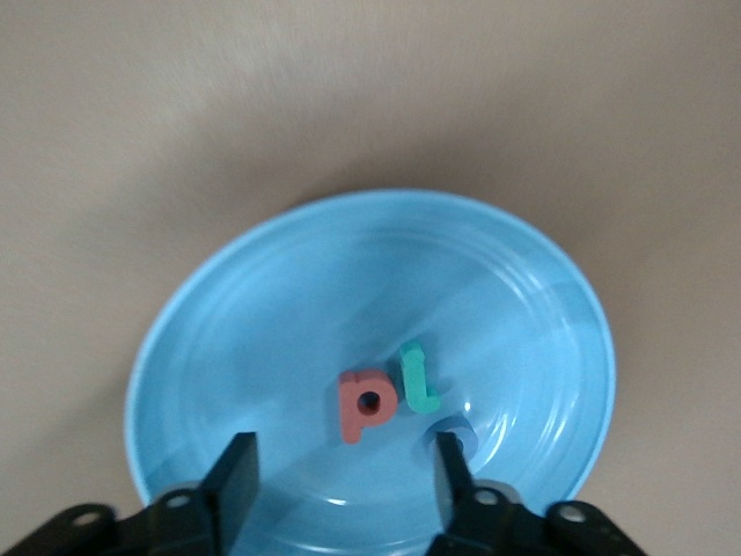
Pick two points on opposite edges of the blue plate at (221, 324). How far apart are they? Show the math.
Real size: about 18.6 cm
Edge pixels: (132, 372), (614, 372)
Size in pixels = 614 - 132 = 482 px
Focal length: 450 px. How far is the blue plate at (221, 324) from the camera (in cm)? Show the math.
Depth = focal length * real size / size in pixels = 450 * 18.6 / 482 = 17.4 cm
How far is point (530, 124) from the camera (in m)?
0.18
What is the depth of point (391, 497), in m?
0.21
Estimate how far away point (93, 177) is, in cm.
15.8
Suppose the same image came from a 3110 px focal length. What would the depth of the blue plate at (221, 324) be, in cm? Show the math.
Depth = focal length * real size / size in pixels = 3110 * 18.6 / 482 = 120.0 cm
